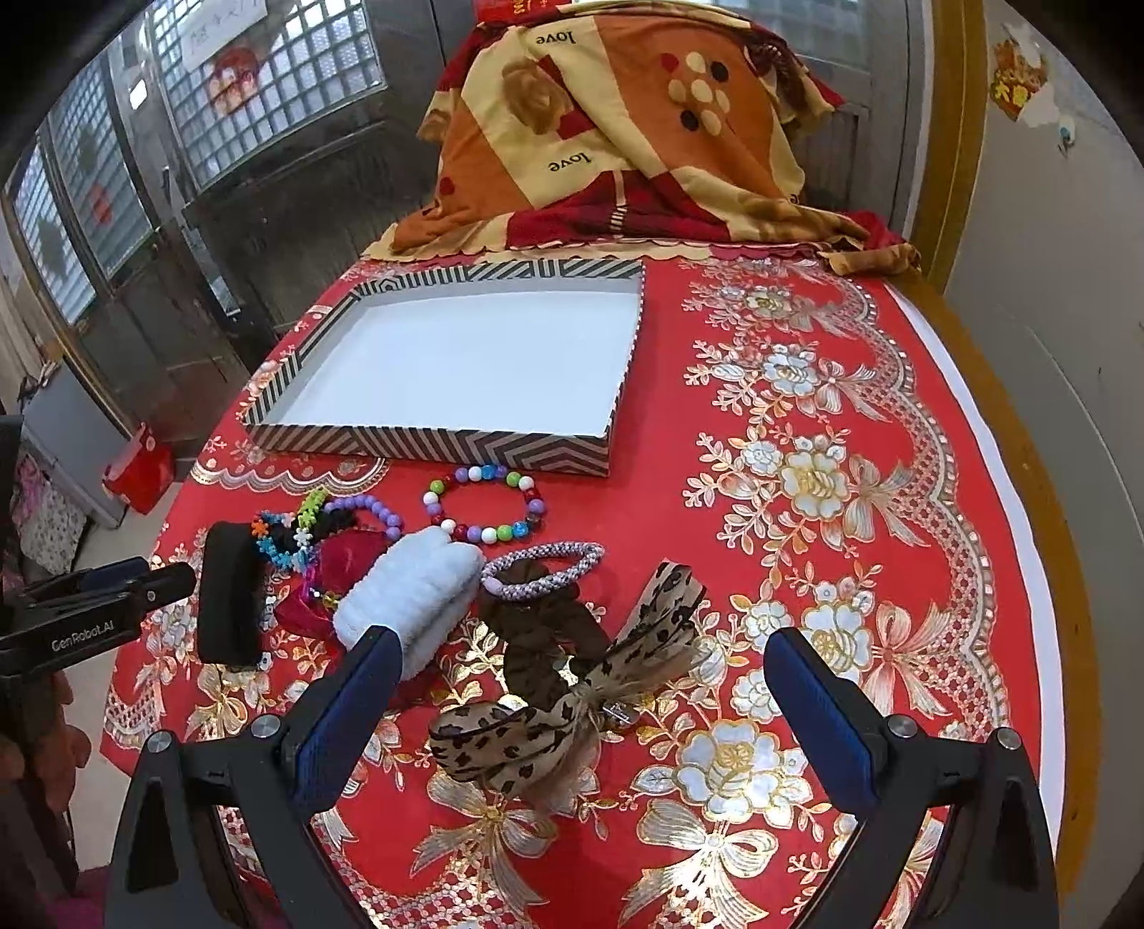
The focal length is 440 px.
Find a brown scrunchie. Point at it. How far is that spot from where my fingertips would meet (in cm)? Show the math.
Where the fingertips would meet: at (580, 628), depth ≈ 12.9 cm
Brown scrunchie: at (545, 627), depth ≈ 20.1 cm
Forward = object depth - fingertip depth = 20.1 - 12.9 = 7.2 cm
Right of the fingertips ≈ -1.6 cm
Down from the fingertips ≈ 2.0 cm
Straight-line distance = √(forward² + right² + down²) = √(7.2² + (-1.6)² + 2.0²) = 7.6 cm
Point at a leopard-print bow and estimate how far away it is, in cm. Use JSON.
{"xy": [530, 749], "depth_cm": 16.4}
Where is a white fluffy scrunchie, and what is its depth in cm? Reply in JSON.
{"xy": [419, 588], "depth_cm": 19.6}
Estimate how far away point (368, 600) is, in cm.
19.0
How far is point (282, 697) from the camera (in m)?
0.208
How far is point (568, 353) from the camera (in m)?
0.339
